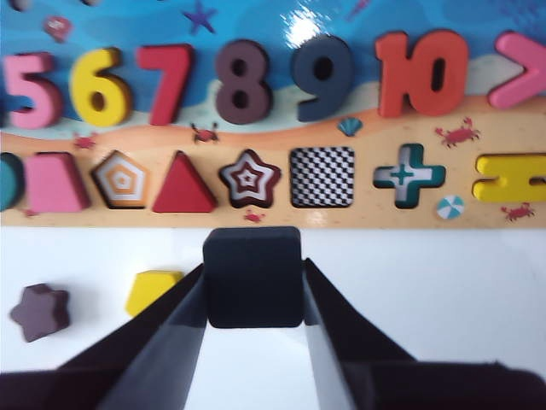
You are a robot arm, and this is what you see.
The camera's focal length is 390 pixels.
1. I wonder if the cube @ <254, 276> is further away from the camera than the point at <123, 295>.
nope
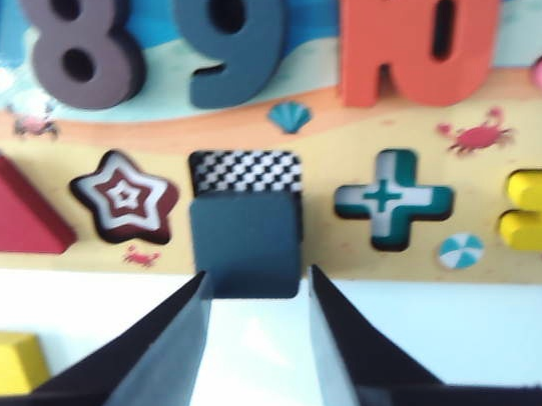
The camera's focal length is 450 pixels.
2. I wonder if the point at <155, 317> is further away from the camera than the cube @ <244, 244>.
nope
